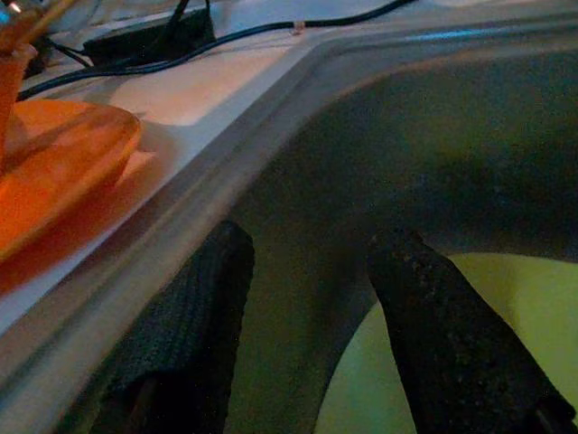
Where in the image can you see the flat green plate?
[371,383]

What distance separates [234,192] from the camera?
151mm

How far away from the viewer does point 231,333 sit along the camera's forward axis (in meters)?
0.07

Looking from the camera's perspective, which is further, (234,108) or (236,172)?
(234,108)

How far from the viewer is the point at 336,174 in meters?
0.21

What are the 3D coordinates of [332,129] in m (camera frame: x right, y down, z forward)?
(0.028, -0.049, 0.205)

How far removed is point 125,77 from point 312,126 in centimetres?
24.2

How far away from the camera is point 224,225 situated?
9.8 cm

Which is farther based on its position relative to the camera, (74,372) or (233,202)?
(233,202)

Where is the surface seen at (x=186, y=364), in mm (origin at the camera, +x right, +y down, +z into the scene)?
(-15, 24, 57)

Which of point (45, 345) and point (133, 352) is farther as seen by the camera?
point (45, 345)

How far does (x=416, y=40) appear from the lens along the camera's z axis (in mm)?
243

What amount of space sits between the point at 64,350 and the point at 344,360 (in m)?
0.16

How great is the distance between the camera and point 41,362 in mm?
98

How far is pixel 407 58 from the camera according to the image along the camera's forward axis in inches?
9.05

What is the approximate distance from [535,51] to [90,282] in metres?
0.25

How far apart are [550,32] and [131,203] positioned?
25.3 cm

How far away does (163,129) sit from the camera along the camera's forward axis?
224 mm
